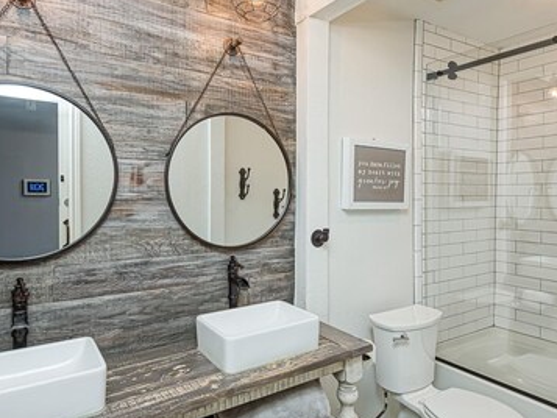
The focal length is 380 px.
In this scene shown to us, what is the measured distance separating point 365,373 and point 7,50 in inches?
83.6

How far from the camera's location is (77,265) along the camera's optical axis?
4.43 ft

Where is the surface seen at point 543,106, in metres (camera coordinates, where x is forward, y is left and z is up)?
(2.20, -1.59, 0.62)

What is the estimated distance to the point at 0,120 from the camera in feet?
4.04

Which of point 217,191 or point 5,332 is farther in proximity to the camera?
point 217,191

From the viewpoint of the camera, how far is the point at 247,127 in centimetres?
170

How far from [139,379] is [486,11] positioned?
2476 mm

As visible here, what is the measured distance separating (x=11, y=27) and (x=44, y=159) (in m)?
0.44

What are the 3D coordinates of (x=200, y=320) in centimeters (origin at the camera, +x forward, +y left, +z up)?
(139, 28, -40)

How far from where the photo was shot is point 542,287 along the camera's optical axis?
7.41ft

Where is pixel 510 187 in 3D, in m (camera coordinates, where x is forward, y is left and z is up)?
(2.45, -1.53, 0.14)

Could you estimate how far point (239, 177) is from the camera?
1.70 meters

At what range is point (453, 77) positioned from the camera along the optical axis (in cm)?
234

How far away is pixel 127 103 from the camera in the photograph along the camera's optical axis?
4.66 feet

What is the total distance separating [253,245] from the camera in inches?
68.7

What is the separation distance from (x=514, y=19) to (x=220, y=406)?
8.34ft

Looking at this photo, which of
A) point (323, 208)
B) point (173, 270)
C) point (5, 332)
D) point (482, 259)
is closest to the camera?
point (5, 332)

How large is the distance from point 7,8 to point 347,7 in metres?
1.31

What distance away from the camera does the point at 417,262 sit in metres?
2.29

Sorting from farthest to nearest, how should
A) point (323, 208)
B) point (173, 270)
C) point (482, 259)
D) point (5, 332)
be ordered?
point (482, 259)
point (323, 208)
point (173, 270)
point (5, 332)

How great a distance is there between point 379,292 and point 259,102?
4.06ft

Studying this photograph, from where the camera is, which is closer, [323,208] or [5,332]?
[5,332]

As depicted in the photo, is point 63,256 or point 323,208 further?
point 323,208
